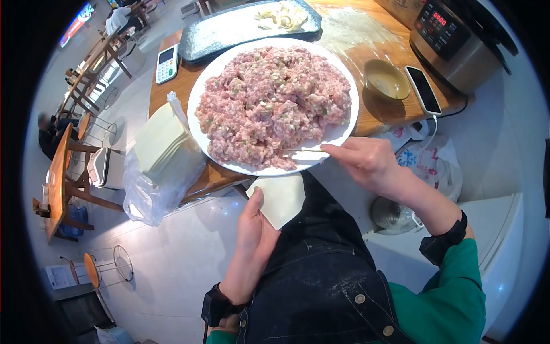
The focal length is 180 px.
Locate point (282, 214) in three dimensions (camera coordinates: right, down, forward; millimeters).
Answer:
(-12, 56, 279)

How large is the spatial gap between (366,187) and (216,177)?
260mm

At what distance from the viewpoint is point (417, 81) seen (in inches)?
13.87

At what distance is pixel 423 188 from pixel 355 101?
21.5 cm

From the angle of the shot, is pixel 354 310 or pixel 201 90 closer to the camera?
pixel 354 310

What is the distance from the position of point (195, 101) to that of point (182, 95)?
0.300 ft

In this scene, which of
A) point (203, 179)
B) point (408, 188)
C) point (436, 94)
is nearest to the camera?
point (408, 188)

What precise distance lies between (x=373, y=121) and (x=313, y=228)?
0.922ft

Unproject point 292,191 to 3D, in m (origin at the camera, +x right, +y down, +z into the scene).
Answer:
(0.003, 0.021, 0.284)

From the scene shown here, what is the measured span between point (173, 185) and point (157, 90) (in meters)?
0.333

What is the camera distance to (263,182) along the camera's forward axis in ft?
0.939

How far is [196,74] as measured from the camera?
0.364 m

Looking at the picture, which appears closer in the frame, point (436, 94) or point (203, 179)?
point (203, 179)

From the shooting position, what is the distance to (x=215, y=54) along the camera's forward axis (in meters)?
0.343

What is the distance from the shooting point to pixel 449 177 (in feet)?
2.288

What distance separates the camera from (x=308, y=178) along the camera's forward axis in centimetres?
45.1

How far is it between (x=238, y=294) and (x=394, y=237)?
829 millimetres

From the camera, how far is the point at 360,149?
0.744 feet

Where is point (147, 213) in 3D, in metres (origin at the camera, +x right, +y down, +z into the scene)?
(-0.322, 0.079, 0.297)

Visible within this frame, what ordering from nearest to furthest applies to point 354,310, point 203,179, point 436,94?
point 354,310 → point 203,179 → point 436,94

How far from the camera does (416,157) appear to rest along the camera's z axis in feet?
2.510

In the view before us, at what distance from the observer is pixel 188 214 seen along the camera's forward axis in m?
1.018
